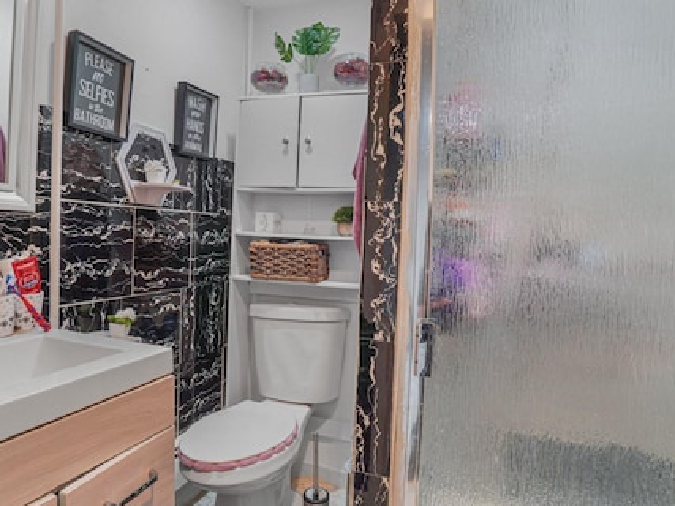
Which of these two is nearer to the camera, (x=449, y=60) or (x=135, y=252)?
(x=449, y=60)

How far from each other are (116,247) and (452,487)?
1328 mm

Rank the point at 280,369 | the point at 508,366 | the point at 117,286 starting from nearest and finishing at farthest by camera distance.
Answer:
the point at 508,366 < the point at 117,286 < the point at 280,369

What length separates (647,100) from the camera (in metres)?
0.96

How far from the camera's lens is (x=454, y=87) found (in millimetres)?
1093

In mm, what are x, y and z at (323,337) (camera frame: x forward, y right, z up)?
(2169, -70, -394)

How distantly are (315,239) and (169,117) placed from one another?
33.6 inches

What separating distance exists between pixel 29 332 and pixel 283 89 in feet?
5.21

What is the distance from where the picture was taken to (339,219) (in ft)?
7.31

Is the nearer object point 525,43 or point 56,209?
point 525,43

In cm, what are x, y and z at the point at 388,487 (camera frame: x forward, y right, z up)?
(119, 13, -59)

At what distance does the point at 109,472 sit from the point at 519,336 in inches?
37.0

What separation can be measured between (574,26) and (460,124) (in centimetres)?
30

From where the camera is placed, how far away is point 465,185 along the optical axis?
108 centimetres

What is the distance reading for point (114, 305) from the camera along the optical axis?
1.64 metres

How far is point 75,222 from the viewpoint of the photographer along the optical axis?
147 centimetres

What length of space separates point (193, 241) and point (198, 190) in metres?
0.23

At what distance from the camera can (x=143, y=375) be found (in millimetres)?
1088

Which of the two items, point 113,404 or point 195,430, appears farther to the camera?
point 195,430

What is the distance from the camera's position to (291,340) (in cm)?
219

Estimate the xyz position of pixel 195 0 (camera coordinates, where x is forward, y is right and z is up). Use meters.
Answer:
(2.03, -0.64, 1.13)

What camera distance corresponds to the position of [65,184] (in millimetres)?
1431

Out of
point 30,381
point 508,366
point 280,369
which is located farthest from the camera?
point 280,369
